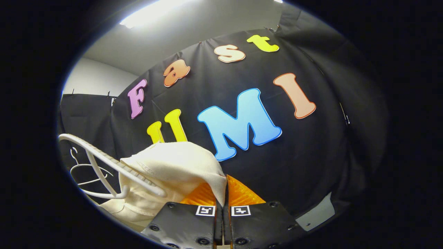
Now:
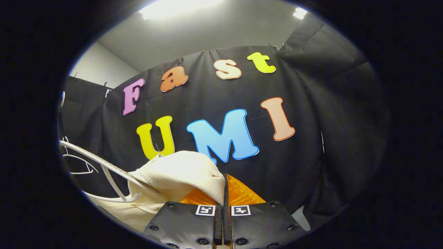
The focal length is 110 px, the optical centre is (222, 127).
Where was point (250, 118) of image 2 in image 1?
[265, 97]
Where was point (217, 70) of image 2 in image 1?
[219, 55]
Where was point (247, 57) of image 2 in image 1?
[247, 40]
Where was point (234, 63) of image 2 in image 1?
[234, 47]
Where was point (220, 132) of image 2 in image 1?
[235, 117]
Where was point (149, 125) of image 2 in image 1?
[158, 123]
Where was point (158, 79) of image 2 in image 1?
[160, 76]
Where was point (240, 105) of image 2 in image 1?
[252, 85]
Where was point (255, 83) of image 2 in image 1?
[262, 62]
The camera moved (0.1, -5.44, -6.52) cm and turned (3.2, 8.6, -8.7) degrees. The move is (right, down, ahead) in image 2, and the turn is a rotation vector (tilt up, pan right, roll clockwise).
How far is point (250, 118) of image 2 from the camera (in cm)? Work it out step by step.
In image 1: (265, 97)
Lens distortion: too large to triangulate
Estimated depth ≈ 61.3 cm
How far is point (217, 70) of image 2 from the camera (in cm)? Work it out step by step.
In image 1: (219, 55)
Lens distortion: too large to triangulate
Estimated depth ≈ 67.3 cm
